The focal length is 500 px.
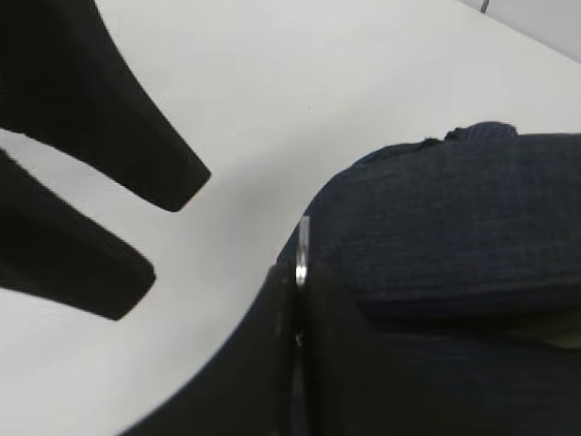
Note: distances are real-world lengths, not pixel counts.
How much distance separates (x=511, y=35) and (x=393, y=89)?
0.546 ft

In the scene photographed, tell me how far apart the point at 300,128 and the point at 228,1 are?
0.219m

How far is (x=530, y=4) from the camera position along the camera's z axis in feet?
1.723

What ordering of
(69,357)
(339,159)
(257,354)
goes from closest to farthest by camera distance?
(257,354) → (69,357) → (339,159)

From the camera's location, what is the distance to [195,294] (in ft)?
1.138

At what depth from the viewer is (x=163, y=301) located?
1.129ft

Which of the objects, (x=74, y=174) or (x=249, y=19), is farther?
(x=249, y=19)

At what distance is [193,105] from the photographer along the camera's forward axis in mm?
458

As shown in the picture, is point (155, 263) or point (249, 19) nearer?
point (155, 263)

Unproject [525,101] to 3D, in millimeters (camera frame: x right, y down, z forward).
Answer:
(220, -108, 466)

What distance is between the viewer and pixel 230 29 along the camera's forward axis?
530 mm

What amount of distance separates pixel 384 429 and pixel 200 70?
0.468 metres

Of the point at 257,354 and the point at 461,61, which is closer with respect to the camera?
the point at 257,354

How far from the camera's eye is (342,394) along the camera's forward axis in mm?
71

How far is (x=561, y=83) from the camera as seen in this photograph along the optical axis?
1.588ft

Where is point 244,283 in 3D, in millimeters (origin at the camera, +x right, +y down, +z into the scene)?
(-32, 45, 351)

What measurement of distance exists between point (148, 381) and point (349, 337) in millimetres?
258

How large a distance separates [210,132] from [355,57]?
174 mm

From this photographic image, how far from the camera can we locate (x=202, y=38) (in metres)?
0.520

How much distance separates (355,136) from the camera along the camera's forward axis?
0.436 m

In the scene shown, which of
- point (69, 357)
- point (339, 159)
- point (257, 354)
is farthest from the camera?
point (339, 159)

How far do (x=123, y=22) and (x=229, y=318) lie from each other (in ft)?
1.196

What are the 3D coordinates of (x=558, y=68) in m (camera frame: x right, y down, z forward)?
(0.269, -0.149, 0.498)
